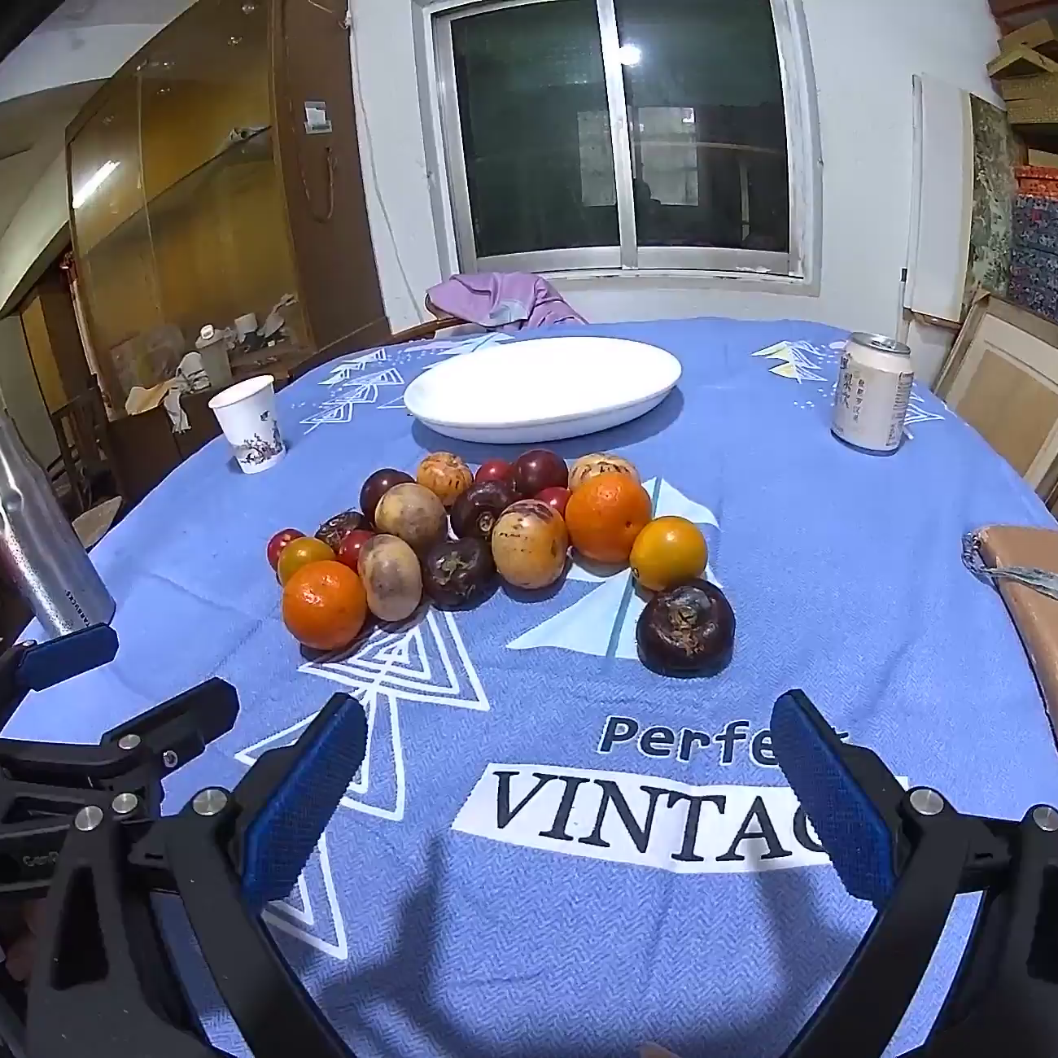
- In the image, going from the purple cloth @ 491,299 to the small round yellow-brown fruit @ 442,472, is the direction up or down?
= down
- To bring the dark fruit @ 686,626 to the white paper cup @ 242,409, is the motion to the right or to the left in the image?
= left
- Direction check: does moving the purple cloth @ 491,299 to the white paper cup mean going left or right in the image?
= left
